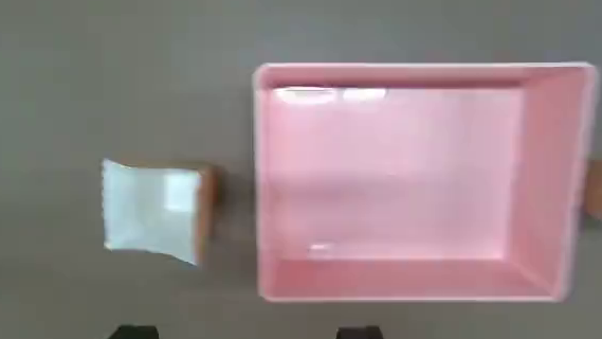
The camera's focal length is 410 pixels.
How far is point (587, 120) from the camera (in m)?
0.392
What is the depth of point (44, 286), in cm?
54.4
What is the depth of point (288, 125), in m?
0.495
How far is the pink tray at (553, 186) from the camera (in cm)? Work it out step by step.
Actual size ~ 32.4 cm
Edge pixels: (256, 183), (582, 182)
Size in pixels = sqrt((582 - 256)**2 + (183 - 182)**2) = 326 px
Depth = focal length * actual size / size in pixels = 410 * 32.4 / 326 = 40.7 cm
